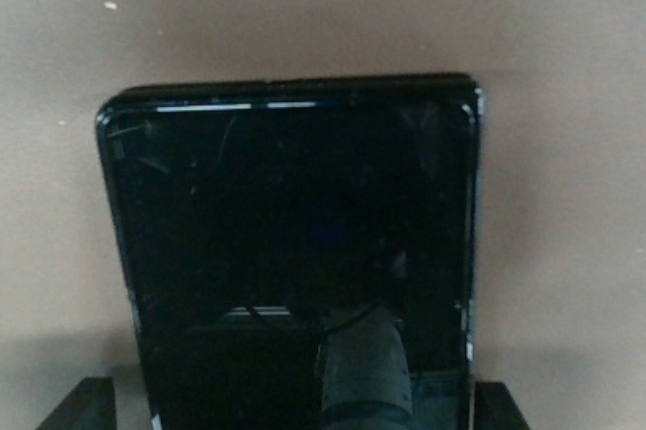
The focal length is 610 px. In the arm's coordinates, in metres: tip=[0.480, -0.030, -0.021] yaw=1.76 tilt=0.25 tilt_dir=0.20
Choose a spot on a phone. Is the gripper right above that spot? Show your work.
Phone: pixel (293, 218)
Spot straight below the gripper: (301, 396)
Gap right in the image ≈ 0.001 m
Gap up in the image ≈ 0.065 m
Image right, in the arm's axes = (cos(yaw), sin(yaw)) = (cos(1.76), sin(1.76)) = (-0.188, 0.982)
Image up, in the arm's axes = (-sin(yaw), cos(yaw)) = (-0.982, -0.188)
Move = gap right * image right + gap up * image up = 0.001 * (-0.188, 0.982) + 0.065 * (-0.982, -0.188) = (-0.064, -0.011) m
New position = tip + move = (0.480, -0.030) + (-0.064, -0.011) = (0.416, -0.041) m
Length of the move = sqrt((-0.064)^2 + (-0.011)^2) = 0.065 m
Lined up (within 0.02 m)? 0.065 >= 0.02, so no
